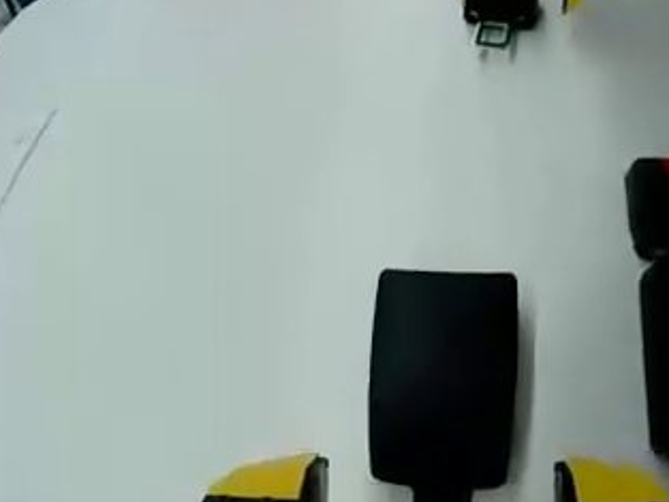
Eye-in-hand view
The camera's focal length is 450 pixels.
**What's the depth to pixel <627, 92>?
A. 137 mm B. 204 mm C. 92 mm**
B

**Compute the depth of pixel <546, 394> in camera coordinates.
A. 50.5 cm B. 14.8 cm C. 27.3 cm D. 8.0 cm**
B

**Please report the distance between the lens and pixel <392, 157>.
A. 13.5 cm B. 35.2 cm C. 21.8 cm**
C

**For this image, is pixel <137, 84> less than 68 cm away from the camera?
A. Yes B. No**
A

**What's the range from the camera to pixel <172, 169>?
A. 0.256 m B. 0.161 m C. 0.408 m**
A

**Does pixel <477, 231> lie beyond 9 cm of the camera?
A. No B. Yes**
B

